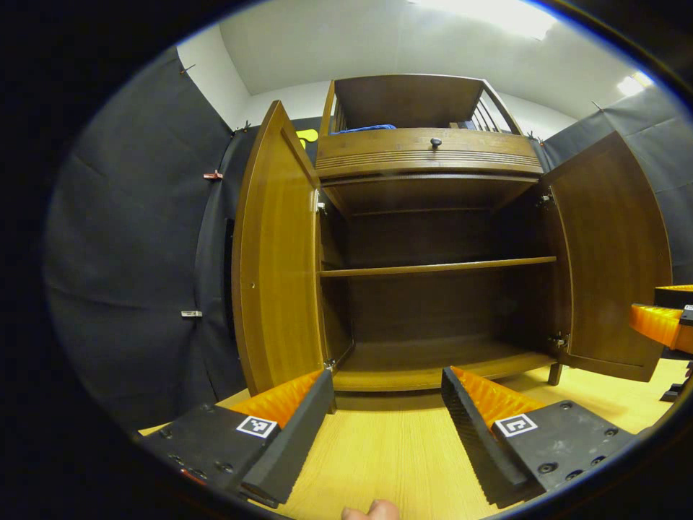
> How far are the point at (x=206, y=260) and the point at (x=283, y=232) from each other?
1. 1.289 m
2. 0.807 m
2. 0.807 m
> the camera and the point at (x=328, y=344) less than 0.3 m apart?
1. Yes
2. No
2. No
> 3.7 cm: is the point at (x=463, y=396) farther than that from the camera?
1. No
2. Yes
2. Yes
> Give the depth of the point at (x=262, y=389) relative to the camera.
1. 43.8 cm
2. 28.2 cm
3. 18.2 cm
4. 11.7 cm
3. 18.2 cm
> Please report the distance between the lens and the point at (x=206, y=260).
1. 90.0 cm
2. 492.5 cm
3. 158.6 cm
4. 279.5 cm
1. 90.0 cm
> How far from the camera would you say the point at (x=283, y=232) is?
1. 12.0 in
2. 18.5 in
1. 12.0 in
